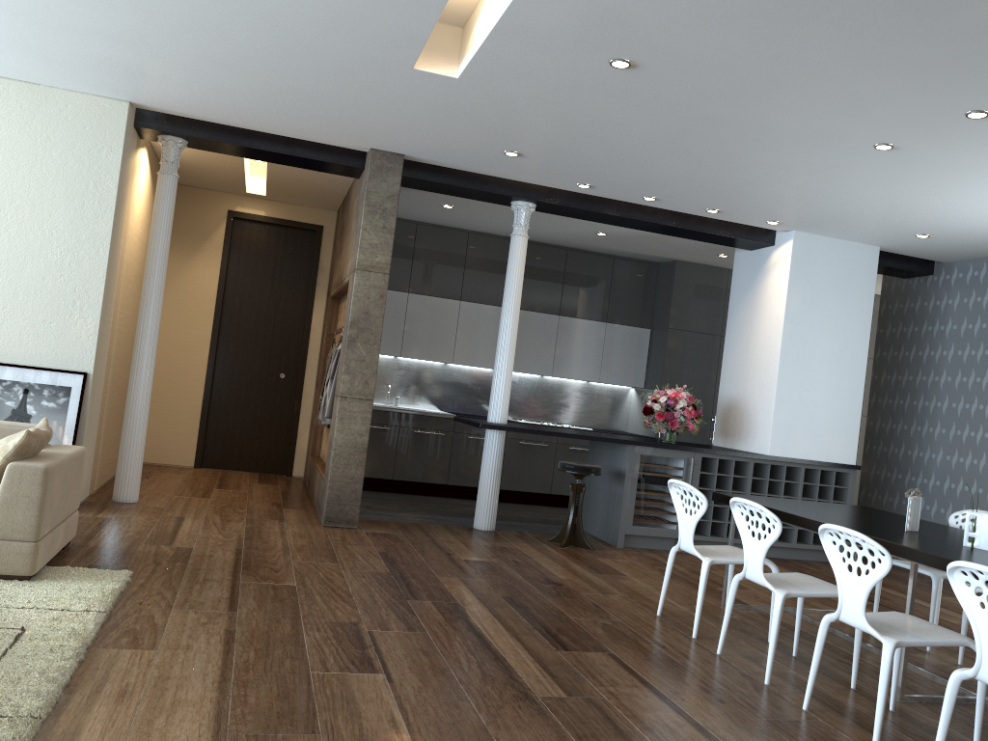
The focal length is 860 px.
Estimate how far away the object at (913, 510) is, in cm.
466.7
